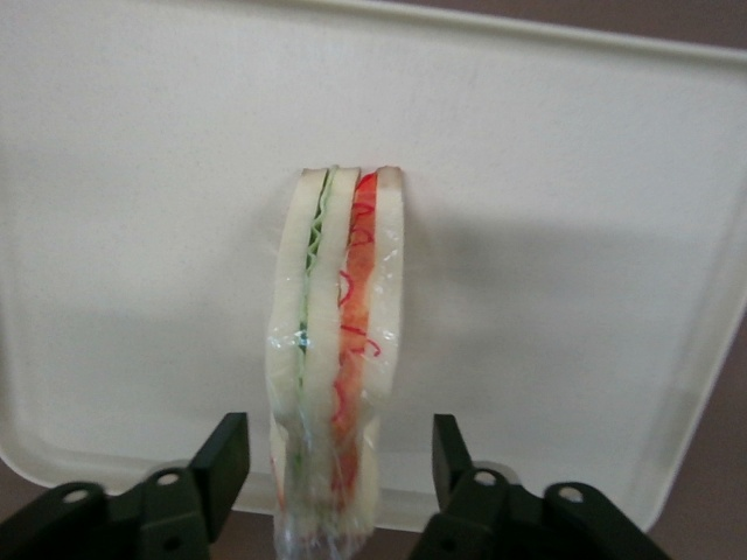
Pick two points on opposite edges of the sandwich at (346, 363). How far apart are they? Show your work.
Actual size: about 4.2 cm
Endpoints: (265, 361), (394, 365)
Size in pixels = sqrt((394 - 265)^2 + (365 - 361)^2) = 129 px
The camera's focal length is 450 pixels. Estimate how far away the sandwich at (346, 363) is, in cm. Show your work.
Distance from the camera = focal length * actual size / size in pixels = 450 * 4.2 / 129 = 14.7 cm
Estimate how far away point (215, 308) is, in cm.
23.3
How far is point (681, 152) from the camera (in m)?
0.201
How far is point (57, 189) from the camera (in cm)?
21.5
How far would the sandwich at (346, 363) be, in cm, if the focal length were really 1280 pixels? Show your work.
Distance from the camera = focal length * actual size / size in pixels = 1280 * 4.2 / 129 = 41.7 cm
